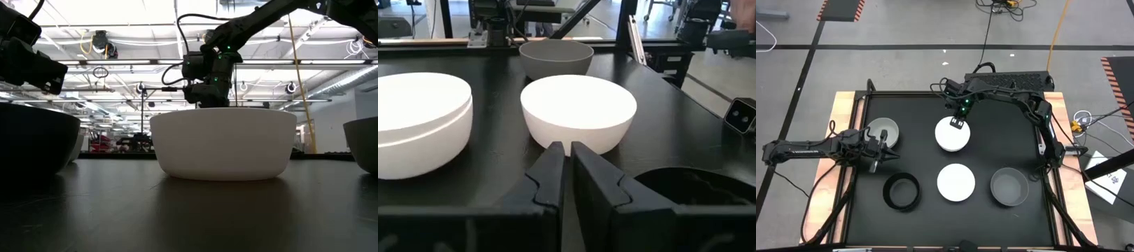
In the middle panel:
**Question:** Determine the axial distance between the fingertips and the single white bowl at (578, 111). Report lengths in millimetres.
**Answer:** 301mm

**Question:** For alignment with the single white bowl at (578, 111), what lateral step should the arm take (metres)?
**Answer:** Right by 0.045m

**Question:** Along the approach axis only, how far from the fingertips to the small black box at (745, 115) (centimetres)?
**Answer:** 26.2cm

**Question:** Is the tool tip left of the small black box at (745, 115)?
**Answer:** Yep

